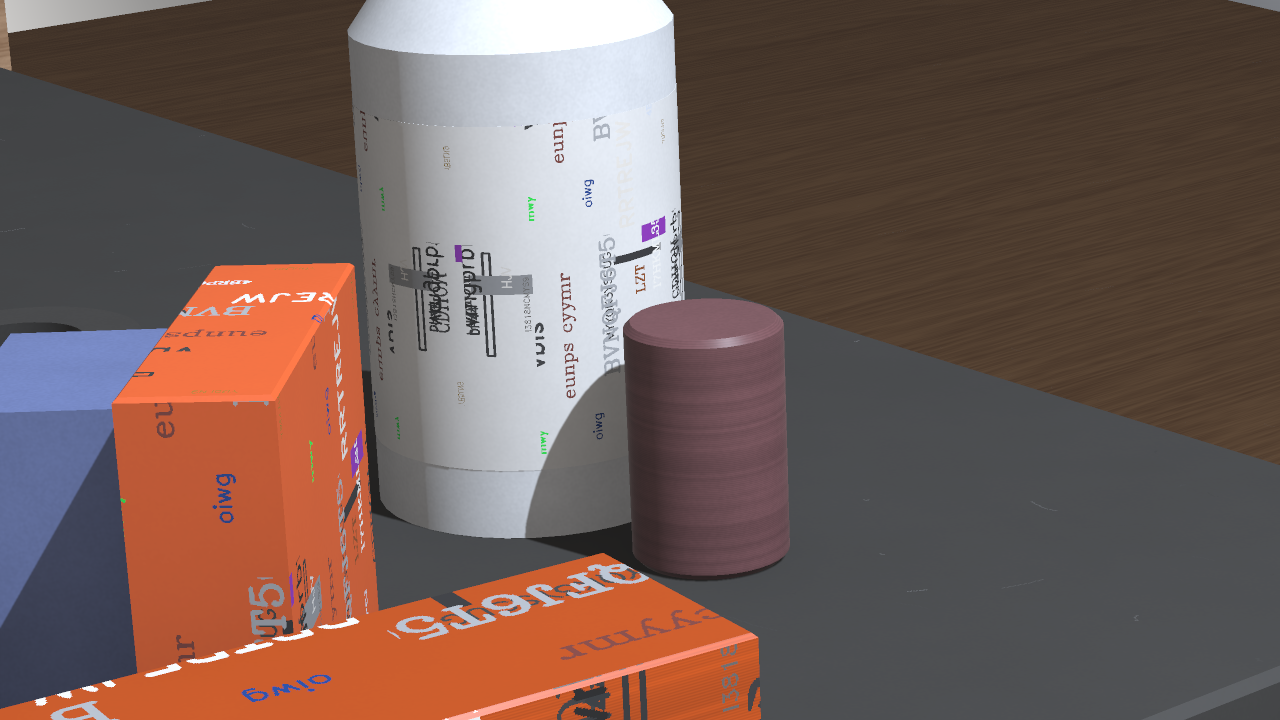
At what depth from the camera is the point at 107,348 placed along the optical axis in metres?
0.579

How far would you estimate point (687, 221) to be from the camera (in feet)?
13.144

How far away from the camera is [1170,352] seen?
3.367 metres

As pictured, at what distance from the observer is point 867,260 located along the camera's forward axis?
3785 mm

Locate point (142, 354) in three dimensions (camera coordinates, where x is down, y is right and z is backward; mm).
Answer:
(-1, -94, -574)

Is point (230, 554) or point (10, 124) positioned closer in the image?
point (230, 554)

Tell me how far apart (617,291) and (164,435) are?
15.8 cm

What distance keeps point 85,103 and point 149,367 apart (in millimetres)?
593

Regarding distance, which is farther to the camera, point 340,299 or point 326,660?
point 340,299

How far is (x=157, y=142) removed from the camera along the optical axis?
101.5 cm

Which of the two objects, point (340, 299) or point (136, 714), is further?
point (340, 299)

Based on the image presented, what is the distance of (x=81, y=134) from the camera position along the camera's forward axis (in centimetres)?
103.2

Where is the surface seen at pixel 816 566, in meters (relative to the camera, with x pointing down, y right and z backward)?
(0.042, 0.036, -0.616)

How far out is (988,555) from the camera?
0.618 meters

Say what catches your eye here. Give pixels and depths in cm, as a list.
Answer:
- cylinder (707,438): 60.1 cm

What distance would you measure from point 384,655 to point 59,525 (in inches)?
3.83

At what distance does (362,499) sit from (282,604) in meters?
0.073

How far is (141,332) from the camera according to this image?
1.929 feet
